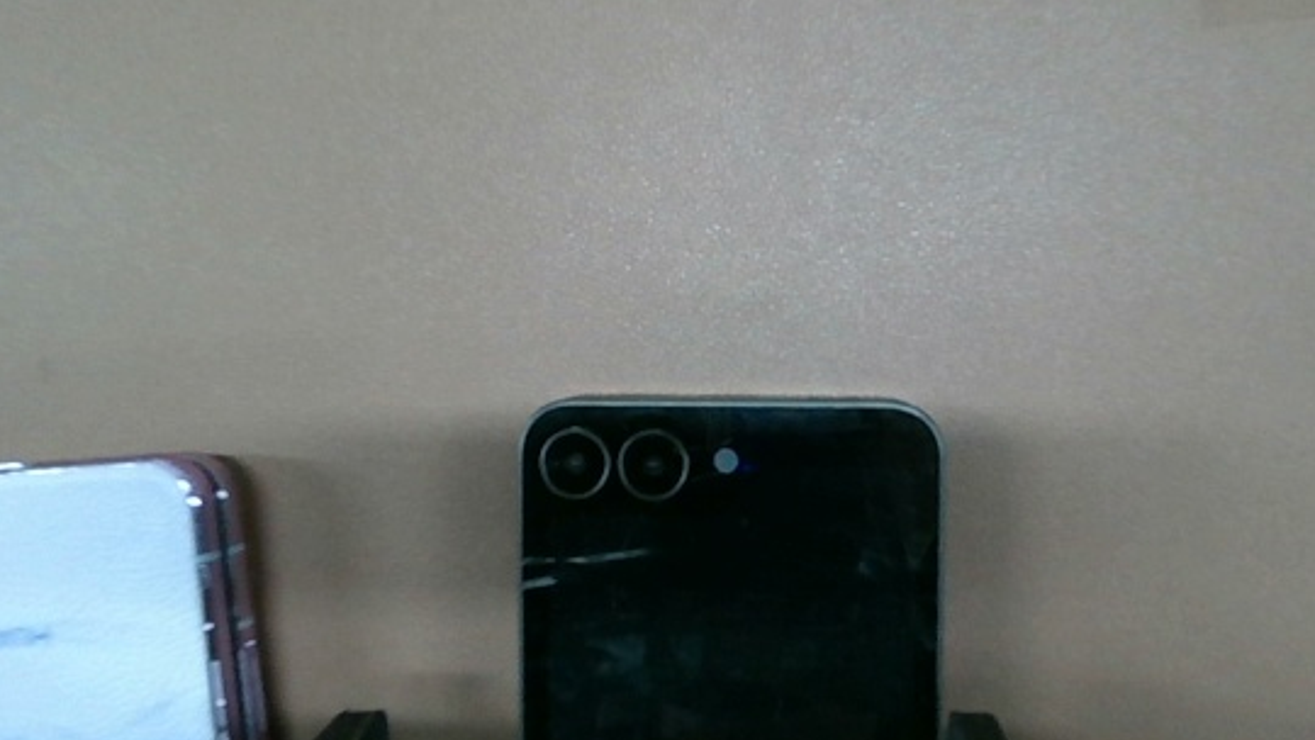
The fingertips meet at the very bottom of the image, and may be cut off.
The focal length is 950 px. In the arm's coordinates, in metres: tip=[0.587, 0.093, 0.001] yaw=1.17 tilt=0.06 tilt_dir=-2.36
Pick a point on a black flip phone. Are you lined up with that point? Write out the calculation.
Black flip phone: pixel (731, 638)
Spot straight below the gripper: (669, 734)
Error right in the image: about 0.012 m
Error up in the image: about 0.018 m
Image right, in the arm's axes = (cos(yaw), sin(yaw)) = (cos(1.17), sin(1.17)) = (0.390, 0.921)
Image up, in the arm's axes = (-sin(yaw), cos(yaw)) = (-0.921, 0.390)
Move = error right * image right + error up * image up = 0.012 * (0.390, 0.921) + 0.018 * (-0.921, 0.390) = (-0.012, 0.018) m
New position = tip + move = (0.587, 0.093) + (-0.012, 0.018) = (0.575, 0.111) m
Distance to move = sqrt((-0.012)^2 + 0.018^2) = 0.022 m
Lined up (within 0.02 m)? 0.022 >= 0.02, so no
